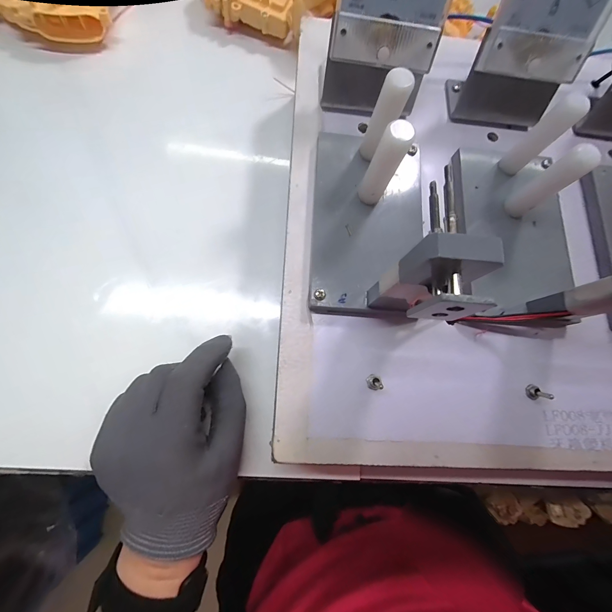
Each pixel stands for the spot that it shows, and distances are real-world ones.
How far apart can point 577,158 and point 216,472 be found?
270mm

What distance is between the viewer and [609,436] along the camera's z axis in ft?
0.595

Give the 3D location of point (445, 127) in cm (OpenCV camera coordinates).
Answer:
(10.5, -13.5, 22.8)

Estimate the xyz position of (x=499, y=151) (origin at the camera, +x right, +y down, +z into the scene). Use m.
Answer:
(0.139, -0.111, 0.216)

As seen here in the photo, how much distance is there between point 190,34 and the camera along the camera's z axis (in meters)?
0.310

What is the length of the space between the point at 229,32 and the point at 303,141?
221mm

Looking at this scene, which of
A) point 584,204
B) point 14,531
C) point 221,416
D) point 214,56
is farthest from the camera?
point 14,531

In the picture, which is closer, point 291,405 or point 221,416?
point 291,405

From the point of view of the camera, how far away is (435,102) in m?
0.229

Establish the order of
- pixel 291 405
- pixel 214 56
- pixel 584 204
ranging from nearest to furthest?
pixel 291 405
pixel 584 204
pixel 214 56

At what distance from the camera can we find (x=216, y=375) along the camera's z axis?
0.202 metres

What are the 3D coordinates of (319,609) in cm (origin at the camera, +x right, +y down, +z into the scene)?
(1.1, 25.4, 25.0)

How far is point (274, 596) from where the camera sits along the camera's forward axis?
298 mm

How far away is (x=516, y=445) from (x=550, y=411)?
0.101 ft

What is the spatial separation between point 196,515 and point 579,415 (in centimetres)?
23.9

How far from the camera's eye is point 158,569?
0.584ft

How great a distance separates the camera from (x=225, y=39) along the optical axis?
0.315 m

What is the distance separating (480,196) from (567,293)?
0.277ft

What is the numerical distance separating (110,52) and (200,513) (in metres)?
0.414

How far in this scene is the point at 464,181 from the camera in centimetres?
20.7

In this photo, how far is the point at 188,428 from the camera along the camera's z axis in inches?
6.74

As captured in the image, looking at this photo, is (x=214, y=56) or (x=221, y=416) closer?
(x=221, y=416)

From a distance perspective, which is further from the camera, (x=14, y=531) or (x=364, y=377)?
(x=14, y=531)
